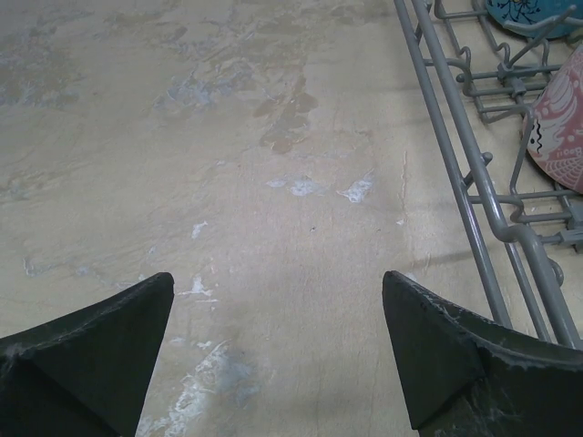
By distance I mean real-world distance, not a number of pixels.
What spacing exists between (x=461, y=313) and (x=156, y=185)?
0.21 meters

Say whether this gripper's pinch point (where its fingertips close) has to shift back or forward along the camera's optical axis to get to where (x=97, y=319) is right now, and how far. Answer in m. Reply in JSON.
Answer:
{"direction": "back", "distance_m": 0.055}

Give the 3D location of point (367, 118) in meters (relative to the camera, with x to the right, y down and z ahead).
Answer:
(0.052, -0.075, 0.257)

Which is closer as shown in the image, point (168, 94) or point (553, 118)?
point (553, 118)

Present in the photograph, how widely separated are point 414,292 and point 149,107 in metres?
0.25

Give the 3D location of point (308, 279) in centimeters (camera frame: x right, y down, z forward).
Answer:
(0.7, 3.4, 21.1)

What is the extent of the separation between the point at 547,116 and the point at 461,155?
0.168ft

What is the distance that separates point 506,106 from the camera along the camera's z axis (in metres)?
0.25

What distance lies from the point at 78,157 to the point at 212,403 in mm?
197

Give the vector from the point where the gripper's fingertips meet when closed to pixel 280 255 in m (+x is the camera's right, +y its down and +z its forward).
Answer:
(-0.002, -0.004, 0.070)

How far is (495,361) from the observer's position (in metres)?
0.07

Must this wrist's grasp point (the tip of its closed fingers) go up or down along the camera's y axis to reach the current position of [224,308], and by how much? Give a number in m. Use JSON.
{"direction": "down", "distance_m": 0.026}

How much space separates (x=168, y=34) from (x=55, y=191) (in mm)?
166

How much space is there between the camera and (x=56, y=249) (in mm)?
228

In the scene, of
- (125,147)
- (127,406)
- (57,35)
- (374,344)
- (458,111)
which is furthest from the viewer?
(57,35)

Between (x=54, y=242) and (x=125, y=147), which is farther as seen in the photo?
(x=125, y=147)

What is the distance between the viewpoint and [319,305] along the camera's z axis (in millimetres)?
204

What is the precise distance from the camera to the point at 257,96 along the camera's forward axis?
27.1 centimetres

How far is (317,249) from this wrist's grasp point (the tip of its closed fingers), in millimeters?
73

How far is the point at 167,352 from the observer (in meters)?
0.20

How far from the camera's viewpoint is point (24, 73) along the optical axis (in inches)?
11.72

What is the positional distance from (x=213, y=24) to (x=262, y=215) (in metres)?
0.20

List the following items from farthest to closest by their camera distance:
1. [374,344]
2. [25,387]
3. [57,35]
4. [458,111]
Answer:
[57,35] → [374,344] → [458,111] → [25,387]

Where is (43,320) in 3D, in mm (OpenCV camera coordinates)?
(-151, 59, 209)

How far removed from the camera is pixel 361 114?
259 mm

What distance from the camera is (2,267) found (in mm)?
225
